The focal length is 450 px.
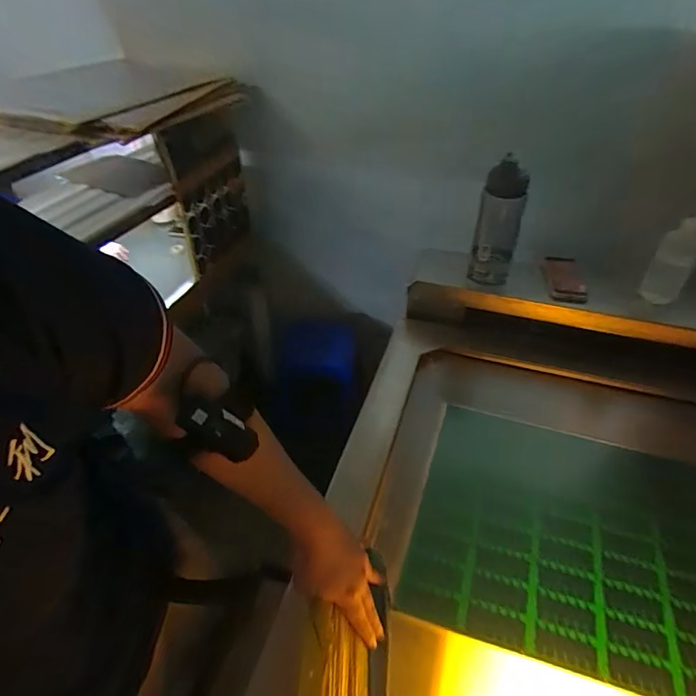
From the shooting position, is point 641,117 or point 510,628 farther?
point 641,117

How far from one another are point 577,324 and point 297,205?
46.88 inches

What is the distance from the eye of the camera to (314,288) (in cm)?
197.0

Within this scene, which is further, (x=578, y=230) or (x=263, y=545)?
(x=578, y=230)

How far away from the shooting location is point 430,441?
79.2 centimetres

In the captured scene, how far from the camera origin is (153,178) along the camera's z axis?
4.916 feet

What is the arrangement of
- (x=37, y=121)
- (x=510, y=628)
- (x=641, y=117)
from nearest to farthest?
(x=510, y=628), (x=37, y=121), (x=641, y=117)

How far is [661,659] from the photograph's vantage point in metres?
0.53

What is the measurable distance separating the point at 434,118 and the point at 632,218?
687mm

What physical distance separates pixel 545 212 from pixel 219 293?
1.32 metres

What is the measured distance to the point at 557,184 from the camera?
1.38 m

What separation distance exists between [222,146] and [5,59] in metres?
0.56

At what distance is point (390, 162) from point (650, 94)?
74.9cm

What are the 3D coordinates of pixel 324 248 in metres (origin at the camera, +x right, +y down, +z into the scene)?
(-0.091, -0.403, 1.880)

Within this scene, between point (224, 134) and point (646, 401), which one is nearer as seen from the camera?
point (646, 401)

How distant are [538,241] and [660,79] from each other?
52.1 centimetres

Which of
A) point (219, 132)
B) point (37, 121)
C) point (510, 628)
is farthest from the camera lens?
point (219, 132)

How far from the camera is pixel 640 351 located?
0.91 m

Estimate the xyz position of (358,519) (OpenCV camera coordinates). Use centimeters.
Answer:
(1.6, 26.3, 67.7)

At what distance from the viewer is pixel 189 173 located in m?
1.54

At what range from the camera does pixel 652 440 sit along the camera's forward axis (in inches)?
31.60

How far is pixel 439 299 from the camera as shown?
1001 millimetres

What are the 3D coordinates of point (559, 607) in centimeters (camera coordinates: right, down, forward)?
(29.0, 35.6, 58.1)
